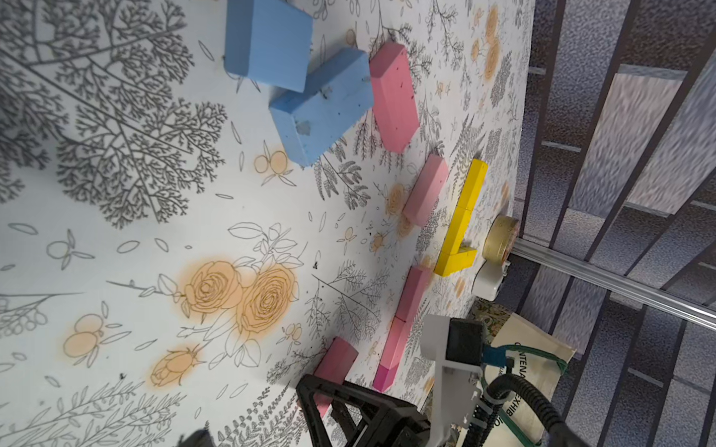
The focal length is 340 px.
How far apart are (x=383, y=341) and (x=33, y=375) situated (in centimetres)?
31.2

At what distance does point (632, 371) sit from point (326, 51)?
0.979 meters

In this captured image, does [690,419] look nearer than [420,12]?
No

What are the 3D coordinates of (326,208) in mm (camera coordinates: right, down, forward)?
(-20, -8, 223)

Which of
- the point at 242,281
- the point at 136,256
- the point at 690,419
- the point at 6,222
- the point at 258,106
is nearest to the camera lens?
the point at 6,222

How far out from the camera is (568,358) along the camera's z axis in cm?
65.8

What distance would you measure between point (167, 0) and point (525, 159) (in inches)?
28.72

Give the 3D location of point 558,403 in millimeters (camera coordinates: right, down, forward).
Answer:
(489, 411, 774)

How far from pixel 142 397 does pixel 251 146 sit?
119mm

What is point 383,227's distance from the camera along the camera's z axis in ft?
0.973

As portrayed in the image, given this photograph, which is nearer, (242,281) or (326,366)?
(242,281)

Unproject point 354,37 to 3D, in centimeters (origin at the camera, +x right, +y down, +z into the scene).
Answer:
(-0.1, -9.6, 19.8)

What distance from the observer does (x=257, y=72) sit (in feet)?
0.451

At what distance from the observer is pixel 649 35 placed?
42.9 cm

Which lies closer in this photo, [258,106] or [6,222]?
[6,222]

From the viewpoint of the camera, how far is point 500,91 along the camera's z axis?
0.436 metres

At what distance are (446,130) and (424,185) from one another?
6.3cm

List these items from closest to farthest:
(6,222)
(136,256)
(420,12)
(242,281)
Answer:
1. (6,222)
2. (136,256)
3. (242,281)
4. (420,12)

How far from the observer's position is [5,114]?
3.86 inches

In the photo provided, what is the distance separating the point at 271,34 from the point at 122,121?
0.198 feet

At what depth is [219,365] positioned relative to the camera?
18.7 cm

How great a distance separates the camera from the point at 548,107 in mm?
588

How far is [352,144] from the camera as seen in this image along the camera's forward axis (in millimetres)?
225
